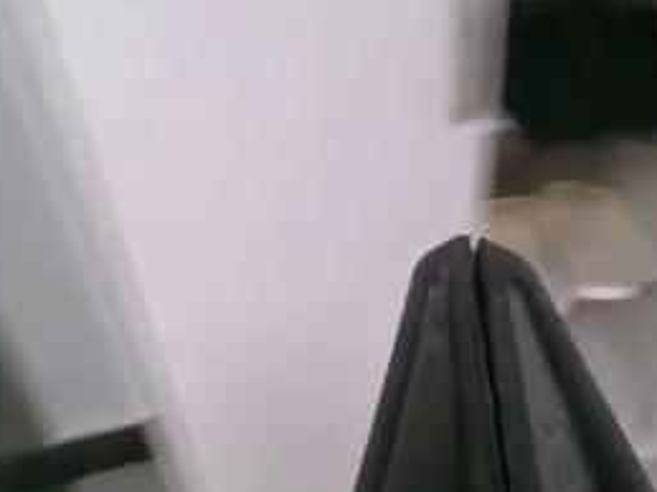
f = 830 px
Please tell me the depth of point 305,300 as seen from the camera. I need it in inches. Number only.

23.2

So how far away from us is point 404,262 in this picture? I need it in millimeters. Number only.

591

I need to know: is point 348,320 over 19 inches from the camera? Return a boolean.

True

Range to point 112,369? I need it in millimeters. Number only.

1017

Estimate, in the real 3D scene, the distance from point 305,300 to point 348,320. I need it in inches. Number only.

1.7

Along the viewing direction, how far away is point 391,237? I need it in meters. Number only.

0.573

